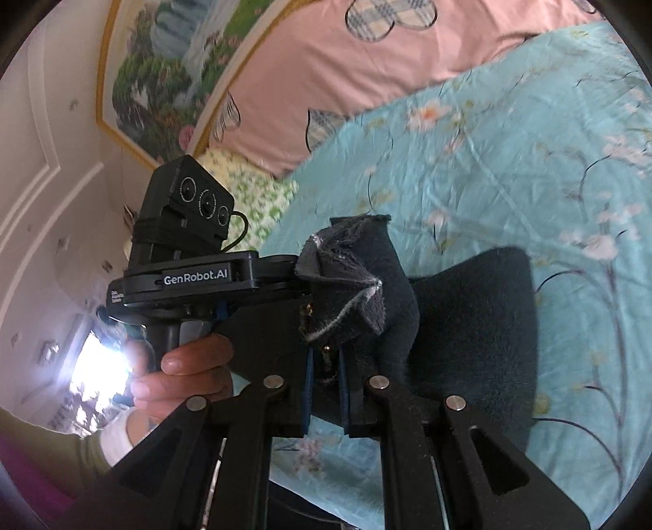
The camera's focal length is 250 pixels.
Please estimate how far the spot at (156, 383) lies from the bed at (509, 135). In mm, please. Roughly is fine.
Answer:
About 401 millimeters apart.
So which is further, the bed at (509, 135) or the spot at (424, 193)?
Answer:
The spot at (424, 193) lies farther out.
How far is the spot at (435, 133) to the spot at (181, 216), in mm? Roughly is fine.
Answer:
Approximately 403 millimeters.
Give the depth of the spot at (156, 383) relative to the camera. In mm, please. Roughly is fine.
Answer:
It's roughly 116 millimeters from the lens.
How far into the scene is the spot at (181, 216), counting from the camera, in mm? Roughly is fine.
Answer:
I'd say 144 millimeters.
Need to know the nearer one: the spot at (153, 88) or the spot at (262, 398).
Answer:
The spot at (262, 398) sits closer.
